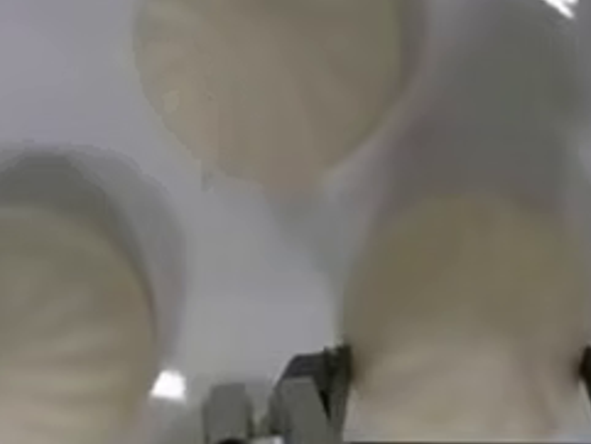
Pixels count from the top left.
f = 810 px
distance the baozi at column 469, row 317 and pixel column 577, row 197
I need it in m. -> I get 0.06 m.
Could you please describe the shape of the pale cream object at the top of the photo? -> Rounded, like a bun
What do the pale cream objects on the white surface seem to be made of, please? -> Dough, by the look of it
How far away from the viewer does pixel column 217, row 285 sit? I need it in m. -> Maybe 0.26 m.
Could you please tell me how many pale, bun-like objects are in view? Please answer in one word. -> Three
